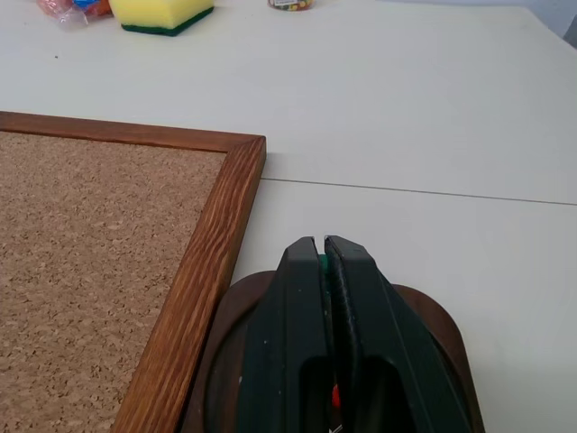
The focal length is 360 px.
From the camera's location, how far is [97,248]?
0.15 meters

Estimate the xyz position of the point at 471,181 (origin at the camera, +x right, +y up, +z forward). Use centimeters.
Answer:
(11.0, 2.1, 20.6)

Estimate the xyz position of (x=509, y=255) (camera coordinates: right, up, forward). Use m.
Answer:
(0.108, -0.018, 0.168)

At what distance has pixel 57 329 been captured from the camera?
0.394 feet

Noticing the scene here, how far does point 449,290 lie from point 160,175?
0.15m

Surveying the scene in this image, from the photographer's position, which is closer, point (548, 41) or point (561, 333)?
point (561, 333)

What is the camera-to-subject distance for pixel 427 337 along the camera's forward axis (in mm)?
63

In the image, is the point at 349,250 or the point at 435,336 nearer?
the point at 349,250

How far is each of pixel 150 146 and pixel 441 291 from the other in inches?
6.50

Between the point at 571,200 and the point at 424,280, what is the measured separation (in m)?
0.12

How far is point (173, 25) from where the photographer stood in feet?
1.11

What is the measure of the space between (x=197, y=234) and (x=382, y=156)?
0.415ft

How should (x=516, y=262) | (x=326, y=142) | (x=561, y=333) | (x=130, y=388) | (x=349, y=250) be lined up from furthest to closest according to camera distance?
(x=326, y=142), (x=516, y=262), (x=561, y=333), (x=130, y=388), (x=349, y=250)

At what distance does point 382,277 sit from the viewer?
7.7 cm

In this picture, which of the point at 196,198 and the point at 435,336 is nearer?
the point at 435,336

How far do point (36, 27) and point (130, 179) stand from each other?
0.29 m

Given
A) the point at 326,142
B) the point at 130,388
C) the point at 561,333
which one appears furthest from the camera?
the point at 326,142

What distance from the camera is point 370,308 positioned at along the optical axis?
6.7 cm

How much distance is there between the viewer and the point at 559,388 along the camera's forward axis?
4.97 inches

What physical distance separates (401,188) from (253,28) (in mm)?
267

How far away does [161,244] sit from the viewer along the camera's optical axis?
0.485 ft

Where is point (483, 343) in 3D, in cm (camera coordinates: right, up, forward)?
(7.8, -4.9, 13.6)

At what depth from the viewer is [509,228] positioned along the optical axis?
0.18 m
